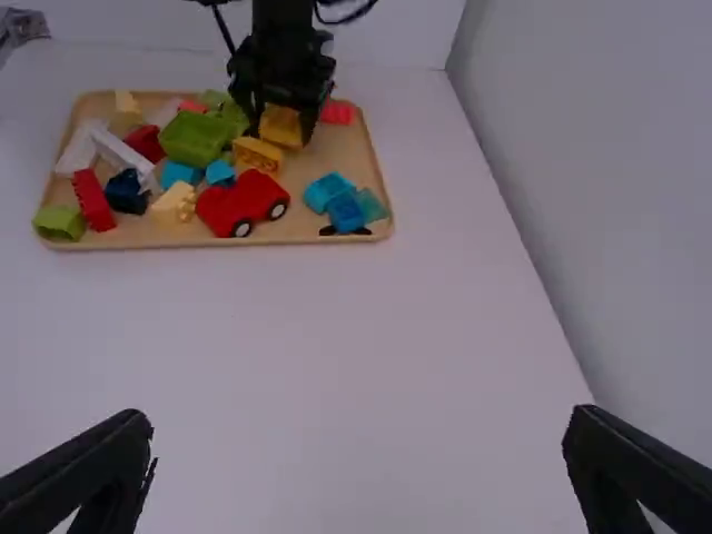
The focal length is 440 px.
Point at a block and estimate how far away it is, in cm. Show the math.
Location: (319, 191)
Endpoints: (308, 205), (343, 178)
Size in pixels = sqrt((343 - 308)**2 + (205 - 178)**2) = 44 px
True size ~ 5.5 cm
Distance = focal length * true size / size in pixels = 440 * 5.5 / 44 = 55.0 cm
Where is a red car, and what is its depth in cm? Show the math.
Location: (230, 210)
Endpoints: (206, 223), (277, 184)
Size in pixels = sqrt((277 - 206)**2 + (223 - 184)**2) = 81 px
True size ~ 9.0 cm
Distance = focal length * true size / size in pixels = 440 * 9.0 / 81 = 48.9 cm
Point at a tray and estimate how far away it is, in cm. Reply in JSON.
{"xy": [342, 149], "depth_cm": 59.5}
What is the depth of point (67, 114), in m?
0.55
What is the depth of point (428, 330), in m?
0.45
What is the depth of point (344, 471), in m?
0.36
